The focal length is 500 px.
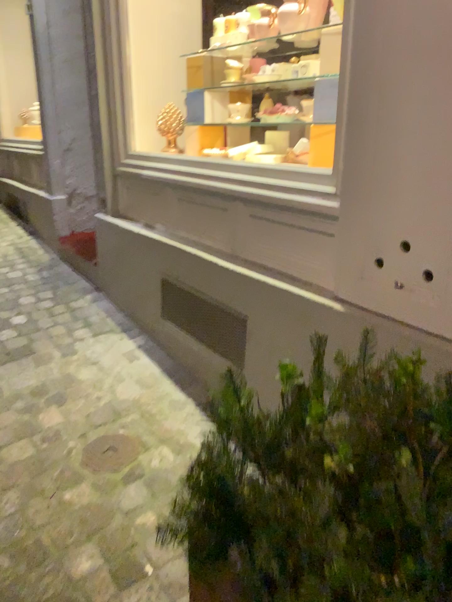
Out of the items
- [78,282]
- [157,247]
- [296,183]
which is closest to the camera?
[296,183]

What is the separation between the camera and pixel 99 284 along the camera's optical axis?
115 inches

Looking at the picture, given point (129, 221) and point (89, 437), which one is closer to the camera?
point (89, 437)

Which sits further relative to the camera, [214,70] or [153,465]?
[214,70]

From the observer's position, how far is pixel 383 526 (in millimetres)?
757

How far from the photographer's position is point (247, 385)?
182 cm

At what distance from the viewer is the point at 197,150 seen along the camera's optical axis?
2414 mm

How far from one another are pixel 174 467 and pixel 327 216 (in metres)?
0.96

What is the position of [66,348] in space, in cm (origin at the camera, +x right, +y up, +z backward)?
(-75, -25, -237)

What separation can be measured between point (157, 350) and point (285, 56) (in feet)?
4.52

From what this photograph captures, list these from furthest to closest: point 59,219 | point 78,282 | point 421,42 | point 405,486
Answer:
point 59,219 → point 78,282 → point 421,42 → point 405,486

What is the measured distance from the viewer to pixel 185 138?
8.00 ft

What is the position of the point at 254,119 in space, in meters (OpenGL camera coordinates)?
(0.13, 0.80, -2.28)

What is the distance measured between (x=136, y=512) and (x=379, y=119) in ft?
4.24

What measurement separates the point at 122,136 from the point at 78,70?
3.59ft

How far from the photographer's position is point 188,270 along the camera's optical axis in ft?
6.73

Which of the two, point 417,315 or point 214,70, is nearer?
point 417,315

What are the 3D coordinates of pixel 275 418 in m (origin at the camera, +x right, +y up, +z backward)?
(0.09, -0.22, -0.90)

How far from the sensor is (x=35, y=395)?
2053 mm

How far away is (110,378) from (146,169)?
97cm

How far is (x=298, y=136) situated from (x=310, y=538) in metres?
1.54

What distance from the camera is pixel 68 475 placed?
5.43ft

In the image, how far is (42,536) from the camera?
1.44m
